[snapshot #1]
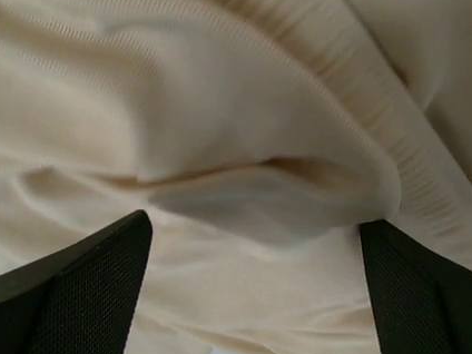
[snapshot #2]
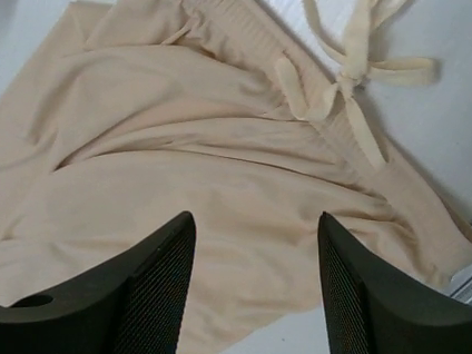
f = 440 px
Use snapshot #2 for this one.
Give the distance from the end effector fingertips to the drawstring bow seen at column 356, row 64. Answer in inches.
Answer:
7.4 inches
